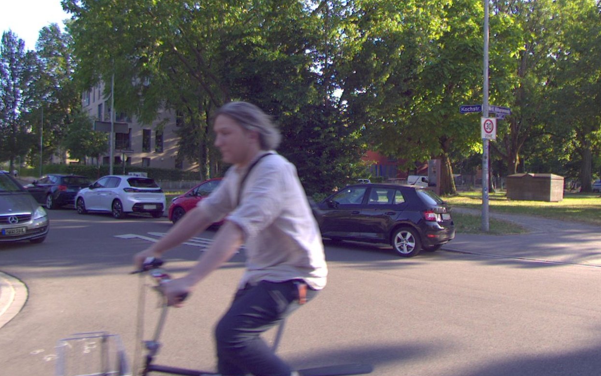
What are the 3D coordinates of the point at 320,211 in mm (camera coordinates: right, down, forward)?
(89, 99, 2161)

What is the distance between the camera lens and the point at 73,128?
1727 inches

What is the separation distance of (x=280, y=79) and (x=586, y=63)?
11159mm

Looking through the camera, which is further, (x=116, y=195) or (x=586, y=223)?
(x=116, y=195)

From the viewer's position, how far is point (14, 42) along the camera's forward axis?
143ft

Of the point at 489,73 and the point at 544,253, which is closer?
the point at 544,253

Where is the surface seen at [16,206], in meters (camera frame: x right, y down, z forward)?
(-5.80, 0.35, 9.74)

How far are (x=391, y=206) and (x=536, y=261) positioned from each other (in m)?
2.88

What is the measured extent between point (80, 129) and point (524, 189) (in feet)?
122

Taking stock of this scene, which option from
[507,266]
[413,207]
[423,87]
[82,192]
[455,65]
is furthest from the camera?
[423,87]

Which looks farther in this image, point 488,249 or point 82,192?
point 82,192

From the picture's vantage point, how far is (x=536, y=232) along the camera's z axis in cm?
1276

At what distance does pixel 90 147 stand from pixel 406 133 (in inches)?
1237

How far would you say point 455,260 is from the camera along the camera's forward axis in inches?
350

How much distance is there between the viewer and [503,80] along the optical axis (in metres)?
24.3

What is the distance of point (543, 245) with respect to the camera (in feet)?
36.3

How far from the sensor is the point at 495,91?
24.6m

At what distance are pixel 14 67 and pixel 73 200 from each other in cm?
2944

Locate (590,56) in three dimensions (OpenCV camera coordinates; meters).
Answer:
(9.99, -4.35, 16.37)

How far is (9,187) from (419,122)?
20722 millimetres

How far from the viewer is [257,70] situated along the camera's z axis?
20943 millimetres

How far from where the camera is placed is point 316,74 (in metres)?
20.7

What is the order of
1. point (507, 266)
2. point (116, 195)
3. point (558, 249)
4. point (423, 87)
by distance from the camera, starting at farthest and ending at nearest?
point (423, 87), point (116, 195), point (558, 249), point (507, 266)
